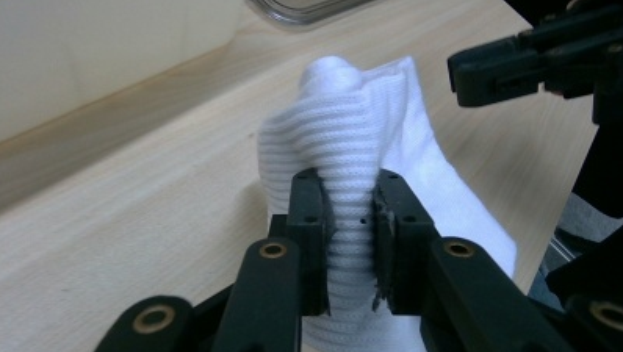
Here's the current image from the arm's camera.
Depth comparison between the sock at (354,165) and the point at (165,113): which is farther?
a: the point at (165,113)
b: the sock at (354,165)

a

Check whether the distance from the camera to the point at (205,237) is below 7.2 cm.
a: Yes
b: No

b

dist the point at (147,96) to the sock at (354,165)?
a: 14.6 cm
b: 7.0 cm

a

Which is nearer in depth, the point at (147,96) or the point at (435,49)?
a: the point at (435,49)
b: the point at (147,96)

b

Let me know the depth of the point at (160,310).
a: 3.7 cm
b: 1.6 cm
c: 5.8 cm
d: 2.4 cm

c

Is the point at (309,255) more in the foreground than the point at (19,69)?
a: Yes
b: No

a

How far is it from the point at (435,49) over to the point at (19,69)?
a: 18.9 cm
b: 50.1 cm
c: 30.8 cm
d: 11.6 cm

c

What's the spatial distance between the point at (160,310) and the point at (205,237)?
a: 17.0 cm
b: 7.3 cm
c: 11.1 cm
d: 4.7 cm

c

